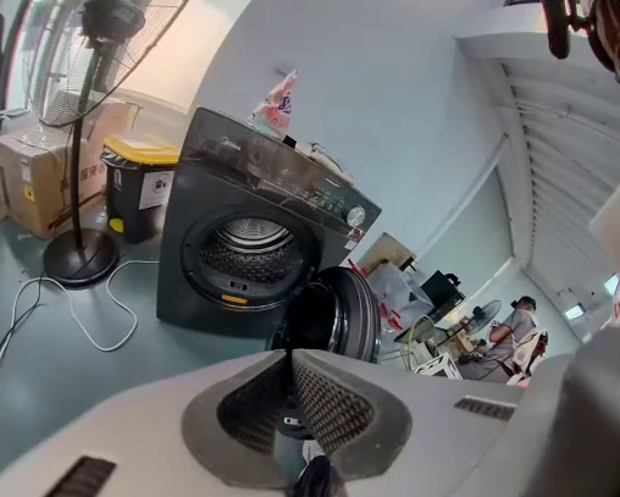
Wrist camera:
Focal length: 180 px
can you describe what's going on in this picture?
it's a wide, tilted view from a gripper in a large room with pale walls and a greenish floor. a dark front-loading laundry machine stands with its round door open, with a fan, cardboard boxes and a yellow-lidded bin to its left. off to the right, someone is seated near some cluttered equipment and another fan.
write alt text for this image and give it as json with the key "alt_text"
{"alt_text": "a gripper's view of a dark front-loading laundry machine with its round door open, in a room with a standing fan, cardboard boxes and a person seated in the background"}
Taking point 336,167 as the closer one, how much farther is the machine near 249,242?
~11.4cm.
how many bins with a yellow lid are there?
there's one bin with a yellow lid.
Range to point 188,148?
~33.4cm.
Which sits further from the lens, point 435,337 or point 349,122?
Point 435,337.
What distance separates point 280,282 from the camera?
~72.3cm.
